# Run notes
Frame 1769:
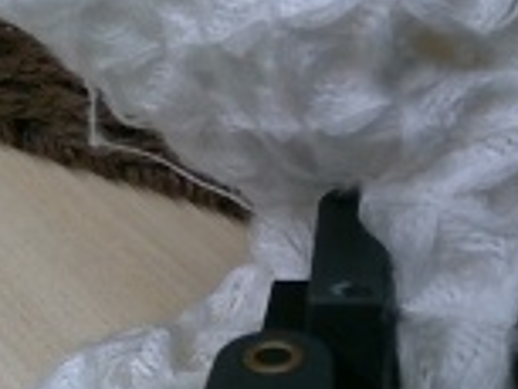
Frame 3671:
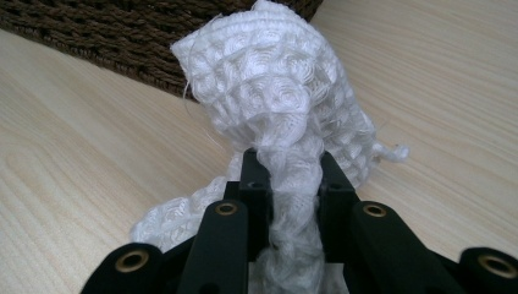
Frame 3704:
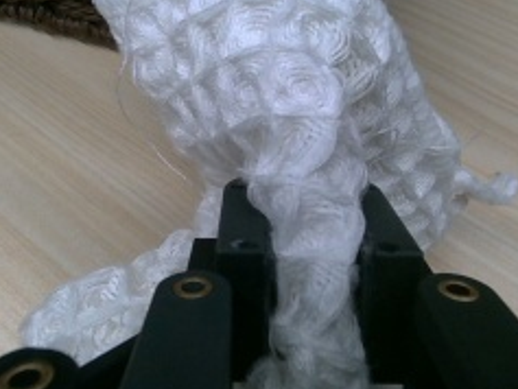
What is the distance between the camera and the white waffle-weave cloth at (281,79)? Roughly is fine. 82 mm.
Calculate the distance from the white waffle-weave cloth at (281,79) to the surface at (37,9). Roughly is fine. 163 mm.
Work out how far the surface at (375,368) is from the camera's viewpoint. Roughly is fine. 78 mm.
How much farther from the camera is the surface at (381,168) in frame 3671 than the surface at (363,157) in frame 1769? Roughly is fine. 86 mm.
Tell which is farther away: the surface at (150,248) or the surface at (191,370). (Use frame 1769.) The surface at (150,248).
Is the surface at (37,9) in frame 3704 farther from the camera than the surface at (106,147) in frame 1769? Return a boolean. True
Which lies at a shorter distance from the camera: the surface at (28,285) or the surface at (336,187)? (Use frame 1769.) The surface at (336,187).
